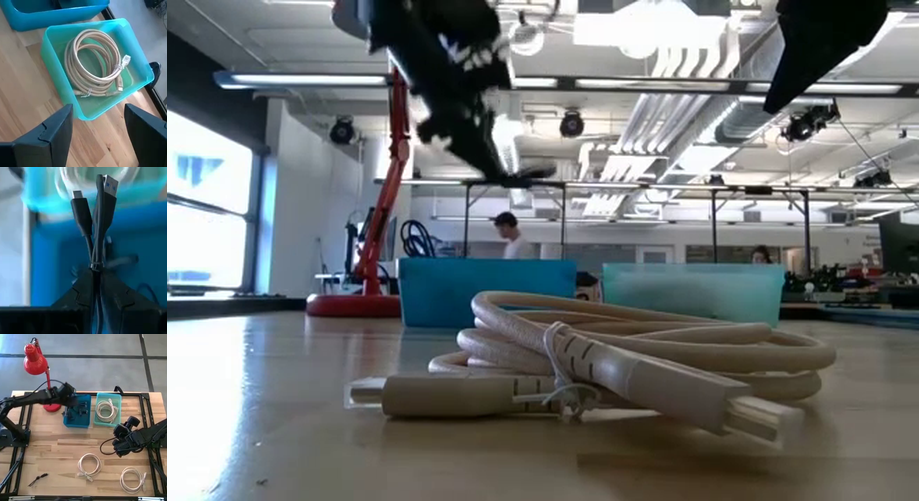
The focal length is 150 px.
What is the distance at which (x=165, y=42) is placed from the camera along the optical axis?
2.41 meters

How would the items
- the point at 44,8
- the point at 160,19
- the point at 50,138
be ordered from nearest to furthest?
1. the point at 50,138
2. the point at 44,8
3. the point at 160,19

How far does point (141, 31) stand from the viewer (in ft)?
7.03

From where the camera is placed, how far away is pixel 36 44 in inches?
12.97

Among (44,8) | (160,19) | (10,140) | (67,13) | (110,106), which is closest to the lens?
(10,140)

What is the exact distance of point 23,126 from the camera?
272 mm

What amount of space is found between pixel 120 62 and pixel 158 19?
2663 mm

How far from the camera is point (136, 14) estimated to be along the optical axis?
2.19 meters

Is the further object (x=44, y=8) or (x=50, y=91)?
(x=44, y=8)

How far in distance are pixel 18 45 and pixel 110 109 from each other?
25.8 cm

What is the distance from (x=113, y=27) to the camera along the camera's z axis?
1.372ft

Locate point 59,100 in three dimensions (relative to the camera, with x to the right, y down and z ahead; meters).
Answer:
(-0.051, 0.037, 0.320)

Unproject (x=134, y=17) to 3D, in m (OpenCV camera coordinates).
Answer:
(0.734, -0.954, 2.145)

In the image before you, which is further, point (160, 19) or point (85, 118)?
point (160, 19)

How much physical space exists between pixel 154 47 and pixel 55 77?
2.24 metres

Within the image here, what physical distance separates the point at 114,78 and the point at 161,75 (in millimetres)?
2021

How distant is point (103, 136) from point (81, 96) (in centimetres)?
11.0

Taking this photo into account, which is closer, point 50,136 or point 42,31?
point 50,136

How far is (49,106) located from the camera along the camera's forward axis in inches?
12.10

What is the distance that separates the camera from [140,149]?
0.08m

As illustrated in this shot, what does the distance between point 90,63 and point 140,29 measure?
6.746 feet

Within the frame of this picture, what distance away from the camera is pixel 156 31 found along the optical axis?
234.5cm

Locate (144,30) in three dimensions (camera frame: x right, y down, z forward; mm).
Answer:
(889, -786, 2178)
